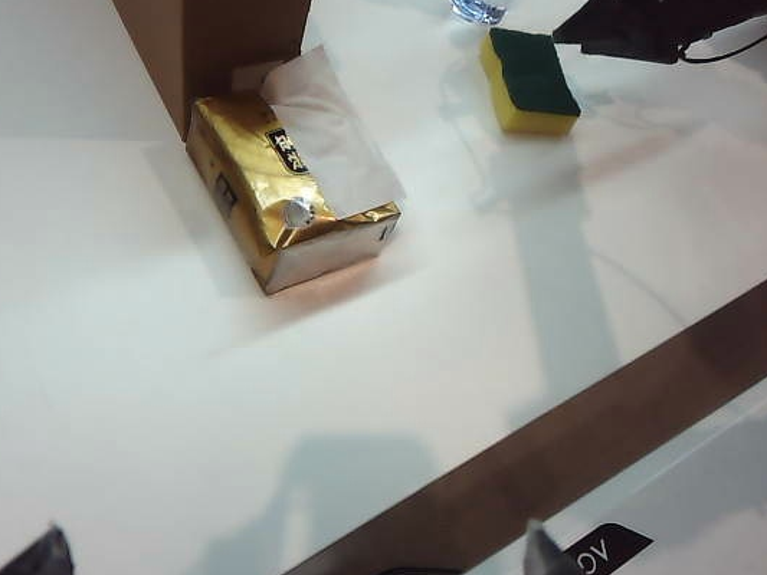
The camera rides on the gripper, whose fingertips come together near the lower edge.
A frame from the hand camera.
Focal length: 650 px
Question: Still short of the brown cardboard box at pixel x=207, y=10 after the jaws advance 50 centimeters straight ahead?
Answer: No

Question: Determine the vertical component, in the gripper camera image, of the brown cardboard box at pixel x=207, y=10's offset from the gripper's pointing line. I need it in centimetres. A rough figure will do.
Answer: up 3

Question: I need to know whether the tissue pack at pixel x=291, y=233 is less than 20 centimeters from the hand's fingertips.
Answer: No

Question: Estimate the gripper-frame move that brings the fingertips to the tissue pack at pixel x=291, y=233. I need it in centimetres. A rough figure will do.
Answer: left 4, down 9 and forward 32

